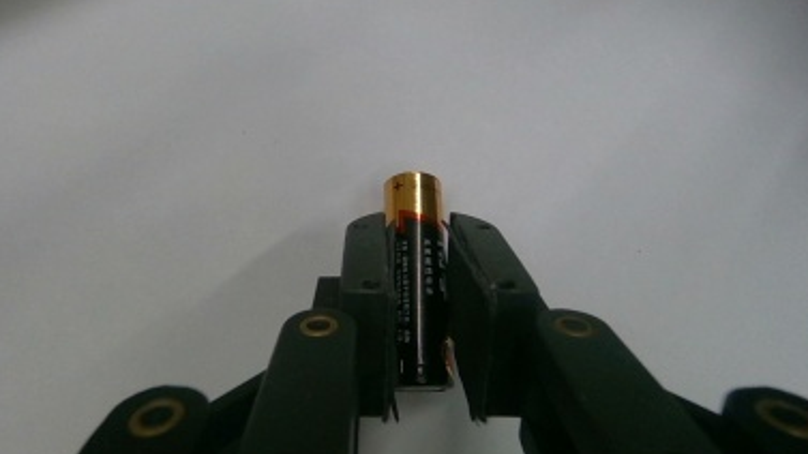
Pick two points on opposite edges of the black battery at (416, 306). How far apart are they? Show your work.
Physical size ~ 4.4 cm
Endpoints: (413, 172), (419, 388)
Apparent size = sqrt((419 - 413)**2 + (388 - 172)**2) = 216 px
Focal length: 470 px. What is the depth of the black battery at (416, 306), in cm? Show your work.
Distance = focal length * physical size / apparent size = 470 * 4.4 / 216 = 9.6 cm
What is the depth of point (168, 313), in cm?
10.7
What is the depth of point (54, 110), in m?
0.12
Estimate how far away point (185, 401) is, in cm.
6.0
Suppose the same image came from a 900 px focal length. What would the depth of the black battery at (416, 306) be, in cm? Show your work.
Distance = focal length * physical size / apparent size = 900 * 4.4 / 216 = 18.3 cm
